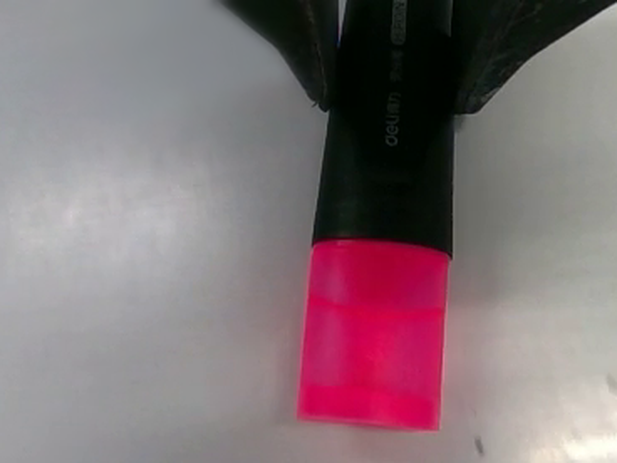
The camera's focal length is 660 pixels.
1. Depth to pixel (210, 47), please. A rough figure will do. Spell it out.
Seventeen centimetres.
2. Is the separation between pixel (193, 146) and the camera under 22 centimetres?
Yep.
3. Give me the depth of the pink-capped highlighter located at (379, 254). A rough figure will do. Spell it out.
Twelve centimetres.
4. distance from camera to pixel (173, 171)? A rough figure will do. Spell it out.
Sixteen centimetres.
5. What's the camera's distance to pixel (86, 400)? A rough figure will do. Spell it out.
Fifteen centimetres.
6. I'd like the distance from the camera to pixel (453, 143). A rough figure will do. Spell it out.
Fourteen centimetres.
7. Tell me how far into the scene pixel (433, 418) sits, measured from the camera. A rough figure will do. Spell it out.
Twelve centimetres.
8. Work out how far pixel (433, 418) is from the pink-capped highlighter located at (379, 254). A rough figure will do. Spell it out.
Three centimetres.
